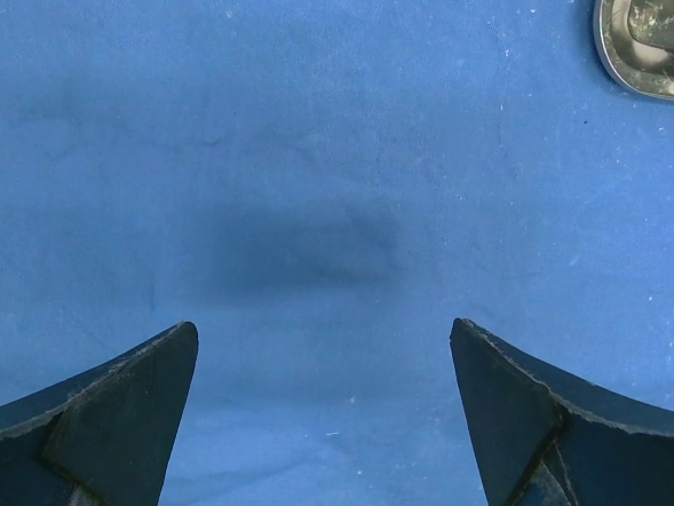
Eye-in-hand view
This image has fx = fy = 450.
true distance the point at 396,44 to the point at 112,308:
163 millimeters.
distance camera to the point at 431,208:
195 millimeters.
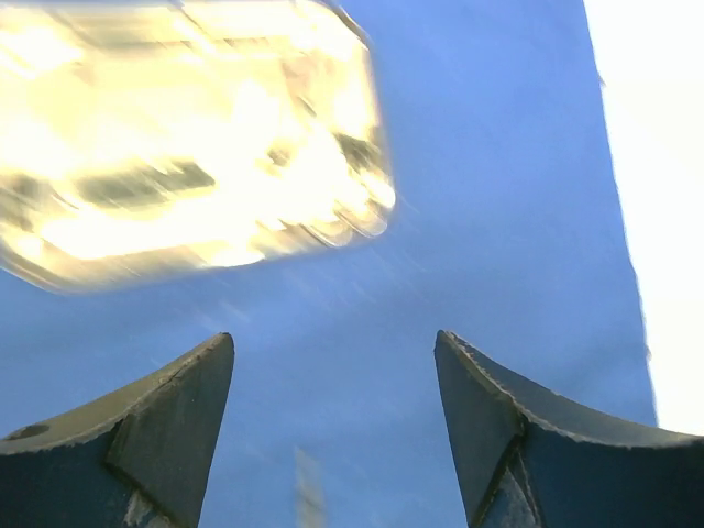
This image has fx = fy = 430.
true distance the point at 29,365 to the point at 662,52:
575 millimeters.
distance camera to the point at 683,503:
43 millimeters.
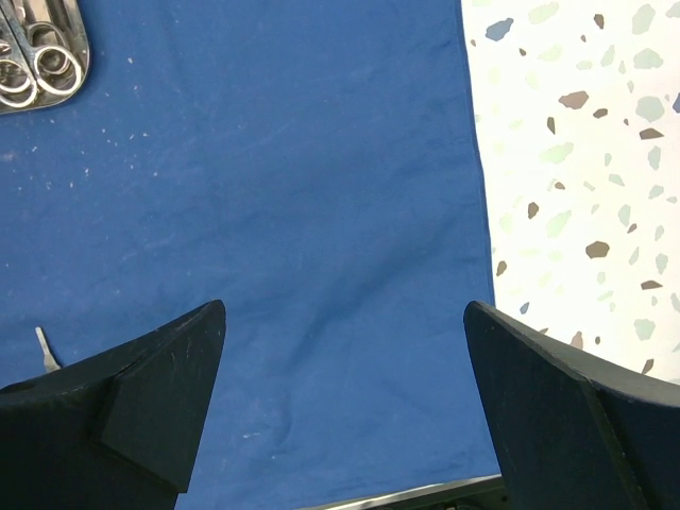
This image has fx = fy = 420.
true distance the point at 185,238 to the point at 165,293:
43 millimeters.
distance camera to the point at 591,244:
321 millimeters.
